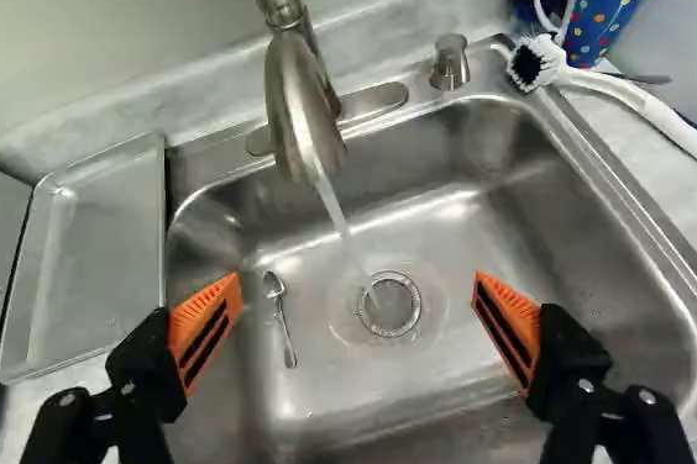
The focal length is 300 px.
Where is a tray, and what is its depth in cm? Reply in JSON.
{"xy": [88, 279], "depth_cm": 40.1}
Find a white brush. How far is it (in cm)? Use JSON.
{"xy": [538, 61], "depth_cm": 36.9}
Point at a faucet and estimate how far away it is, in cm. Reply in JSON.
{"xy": [302, 101], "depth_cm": 19.5}
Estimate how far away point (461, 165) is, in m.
0.53
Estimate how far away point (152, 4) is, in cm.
35.7
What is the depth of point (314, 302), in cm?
55.2
